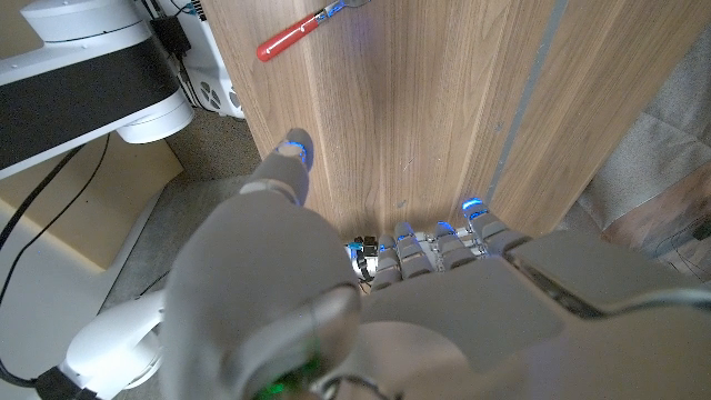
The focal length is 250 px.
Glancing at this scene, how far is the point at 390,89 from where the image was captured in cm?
38.5

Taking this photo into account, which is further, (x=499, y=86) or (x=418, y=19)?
(x=499, y=86)

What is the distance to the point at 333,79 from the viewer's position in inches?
14.31

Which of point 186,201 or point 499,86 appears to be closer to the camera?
point 499,86

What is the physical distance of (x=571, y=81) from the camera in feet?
1.374

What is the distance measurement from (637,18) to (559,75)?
107mm

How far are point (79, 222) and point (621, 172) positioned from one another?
1.668 m

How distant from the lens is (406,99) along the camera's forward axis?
400 mm

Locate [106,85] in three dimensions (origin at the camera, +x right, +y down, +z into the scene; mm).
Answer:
(-447, -209, 439)

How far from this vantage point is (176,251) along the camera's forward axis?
1.159 meters

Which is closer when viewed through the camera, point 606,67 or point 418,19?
point 418,19

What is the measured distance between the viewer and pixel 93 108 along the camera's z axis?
438 millimetres

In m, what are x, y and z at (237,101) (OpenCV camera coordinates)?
(-0.422, -0.359, 0.869)

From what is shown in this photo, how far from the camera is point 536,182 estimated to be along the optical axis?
1.895ft

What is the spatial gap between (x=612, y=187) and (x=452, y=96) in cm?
46.4

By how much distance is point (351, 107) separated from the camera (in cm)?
39.5

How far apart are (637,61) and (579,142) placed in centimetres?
14.0

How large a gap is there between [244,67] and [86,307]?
1.175 meters

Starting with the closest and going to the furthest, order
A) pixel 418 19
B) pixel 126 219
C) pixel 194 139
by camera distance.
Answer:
1. pixel 418 19
2. pixel 126 219
3. pixel 194 139

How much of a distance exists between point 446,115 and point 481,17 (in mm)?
129

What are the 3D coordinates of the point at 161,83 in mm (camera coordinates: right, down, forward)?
(-399, -242, 504)

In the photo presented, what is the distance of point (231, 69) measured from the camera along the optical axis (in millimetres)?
337

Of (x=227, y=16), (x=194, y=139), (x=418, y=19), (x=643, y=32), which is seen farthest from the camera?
(x=194, y=139)
